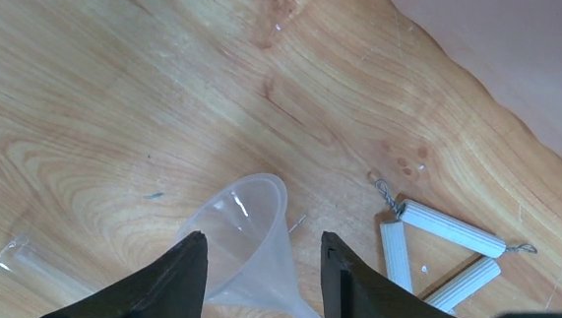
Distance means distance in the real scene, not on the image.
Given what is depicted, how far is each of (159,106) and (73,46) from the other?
0.140ft

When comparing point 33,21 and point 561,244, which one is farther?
point 561,244

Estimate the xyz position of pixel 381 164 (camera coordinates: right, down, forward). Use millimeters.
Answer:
(47, 3, 199)

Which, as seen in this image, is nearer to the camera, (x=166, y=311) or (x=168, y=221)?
(x=166, y=311)

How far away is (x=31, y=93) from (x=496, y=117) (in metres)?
0.209

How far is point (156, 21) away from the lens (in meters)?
0.182

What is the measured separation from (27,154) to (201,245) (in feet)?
0.338

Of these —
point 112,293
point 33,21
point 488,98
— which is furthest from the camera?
point 488,98

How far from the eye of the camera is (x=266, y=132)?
192 millimetres

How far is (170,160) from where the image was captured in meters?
0.190

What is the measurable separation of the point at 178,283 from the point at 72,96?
11.6 centimetres

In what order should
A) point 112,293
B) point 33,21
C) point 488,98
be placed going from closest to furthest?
point 112,293 < point 33,21 < point 488,98

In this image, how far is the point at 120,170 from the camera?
18.8 cm

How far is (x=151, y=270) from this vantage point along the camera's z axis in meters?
0.103

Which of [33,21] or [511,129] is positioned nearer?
[33,21]

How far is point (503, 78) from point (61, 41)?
0.633ft

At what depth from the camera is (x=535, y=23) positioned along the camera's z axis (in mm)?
194

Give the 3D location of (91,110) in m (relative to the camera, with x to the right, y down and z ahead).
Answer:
(-0.082, -0.021, 0.184)

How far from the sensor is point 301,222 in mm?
199

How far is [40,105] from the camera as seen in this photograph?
0.181 m

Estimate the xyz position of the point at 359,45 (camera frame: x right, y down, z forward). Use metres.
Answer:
(0.035, -0.050, 0.191)

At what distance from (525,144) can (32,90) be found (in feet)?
0.740

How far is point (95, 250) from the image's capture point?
191 mm
